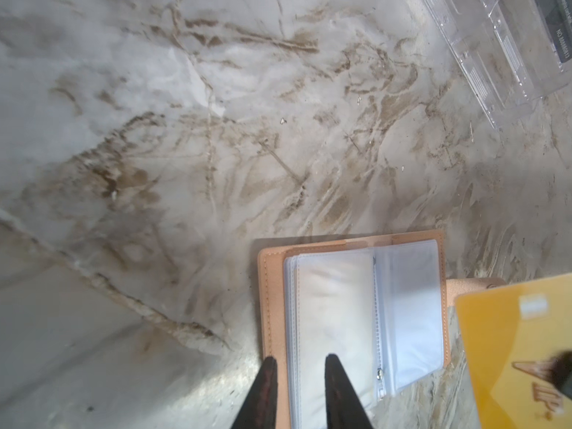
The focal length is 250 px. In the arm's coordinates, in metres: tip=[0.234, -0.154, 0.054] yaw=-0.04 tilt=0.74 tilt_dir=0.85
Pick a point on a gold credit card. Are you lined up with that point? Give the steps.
Gold credit card: pixel (524, 343)
Where the gripper would land, going straight down: (263, 337)
Error right in the picture ≈ 0.117 m
Error up in the picture ≈ -0.003 m
Picture right, in the arm's axes = (cos(yaw), sin(yaw)) = (cos(-0.04), sin(-0.04)) = (0.999, -0.040)
Picture up, in the arm's axes = (-sin(yaw), cos(yaw)) = (0.040, 0.999)
Move = error right × picture right + error up × picture up = 0.117 × (0.999, -0.040) + (-0.003) × (0.040, 0.999) = (0.117, -0.008) m
Goal = tip + move = (0.234, -0.154) + (0.117, -0.008) = (0.351, -0.162) m
Distance to move = √(0.117² + (-0.008)²) = 0.117 m
Lined up (within 0.02 m)? 0.117 ≥ 0.02, so no
